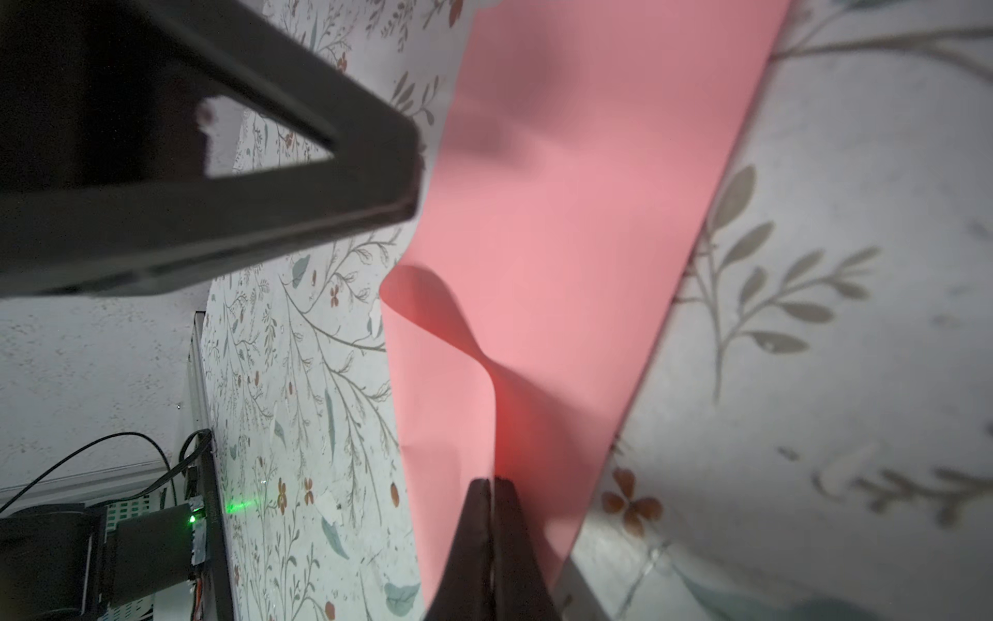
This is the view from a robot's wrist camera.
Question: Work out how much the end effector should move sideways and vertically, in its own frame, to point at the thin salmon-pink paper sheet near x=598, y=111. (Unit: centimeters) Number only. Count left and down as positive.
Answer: -2.6, -8.8

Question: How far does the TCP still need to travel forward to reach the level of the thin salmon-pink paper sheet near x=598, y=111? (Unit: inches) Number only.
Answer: 1.2

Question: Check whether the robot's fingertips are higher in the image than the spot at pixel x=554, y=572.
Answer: yes

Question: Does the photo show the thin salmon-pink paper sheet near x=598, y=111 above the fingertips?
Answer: yes

